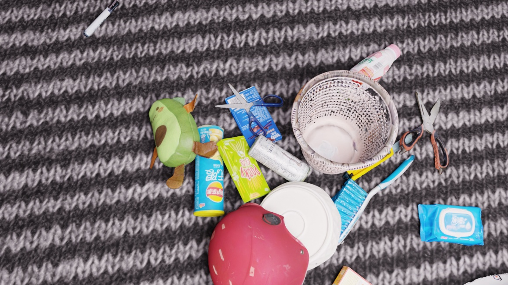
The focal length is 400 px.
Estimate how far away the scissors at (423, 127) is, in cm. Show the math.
Edge pixels: (439, 98), (439, 173)
Real span across the view ≈ 19.2 cm
Span in pixels = 173 - 98 = 75 px
Depth = focal length · real span / span in pixels = 400 · 19.2 / 75 = 102.4 cm
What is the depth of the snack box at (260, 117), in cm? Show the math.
Edge pixels: (250, 86), (250, 146)
Real span across the view ≈ 15.1 cm
Span in pixels = 146 - 86 = 60 px
Depth = focal length · real span / span in pixels = 400 · 15.1 / 60 = 100.7 cm
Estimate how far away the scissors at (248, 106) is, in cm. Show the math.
Edge pixels: (216, 105), (267, 132)
Real span across the view ≈ 14.5 cm
Span in pixels = √((267 - 216)² + (132 - 105)²) = 58 px
Depth = focal length · real span / span in pixels = 400 · 14.5 / 58 = 100.0 cm
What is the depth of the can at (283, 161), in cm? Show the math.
Edge pixels: (253, 143), (306, 177)
Real span across the view ≈ 15.1 cm
Span in pixels = √((306 - 253)² + (177 - 143)²) = 63 px
Depth = focal length · real span / span in pixels = 400 · 15.1 / 63 = 95.9 cm
